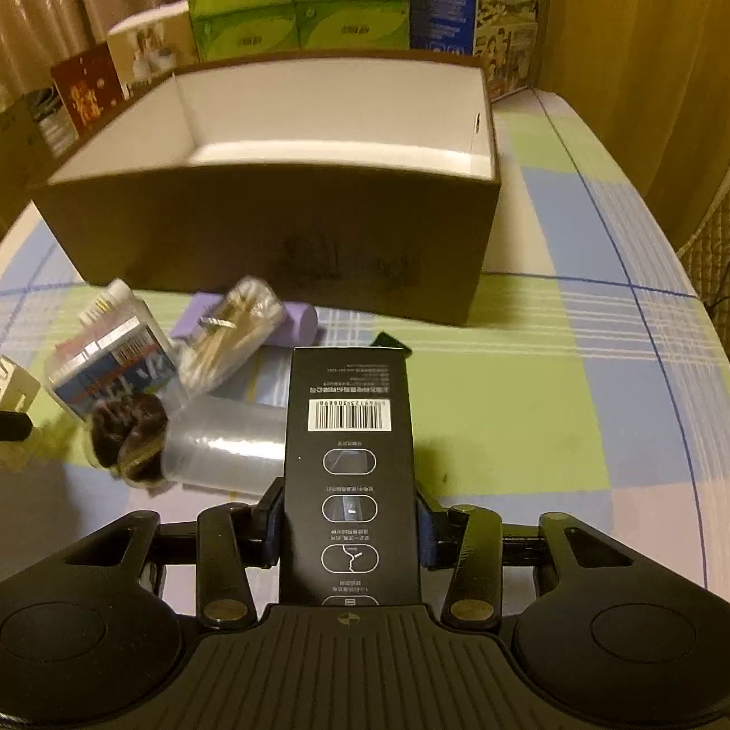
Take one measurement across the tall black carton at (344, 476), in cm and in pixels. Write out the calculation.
Actual span ≈ 3.8 cm
Edges: (284, 476), (413, 476)
Span in pixels = 413 - 284 = 129 px
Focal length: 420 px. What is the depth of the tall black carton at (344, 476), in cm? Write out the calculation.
Distance from the camera = focal length · actual span / span in pixels = 420 · 3.8 / 129 = 12.4 cm
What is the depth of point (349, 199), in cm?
20.8
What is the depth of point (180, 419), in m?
0.22
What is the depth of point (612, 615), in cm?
4.9
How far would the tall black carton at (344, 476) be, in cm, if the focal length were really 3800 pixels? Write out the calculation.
Distance from the camera = focal length · actual span / span in pixels = 3800 · 3.8 / 129 = 111.9 cm
